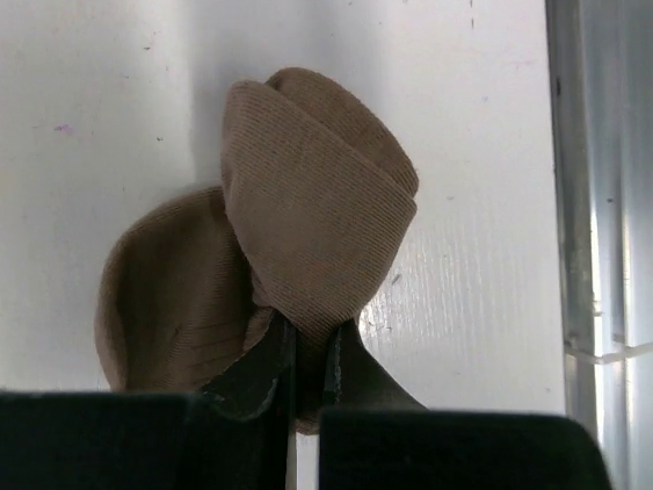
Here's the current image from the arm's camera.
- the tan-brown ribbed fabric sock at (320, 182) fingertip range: 2 inches
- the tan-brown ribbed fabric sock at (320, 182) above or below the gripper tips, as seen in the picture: above
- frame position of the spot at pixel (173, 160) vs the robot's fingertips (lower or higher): higher
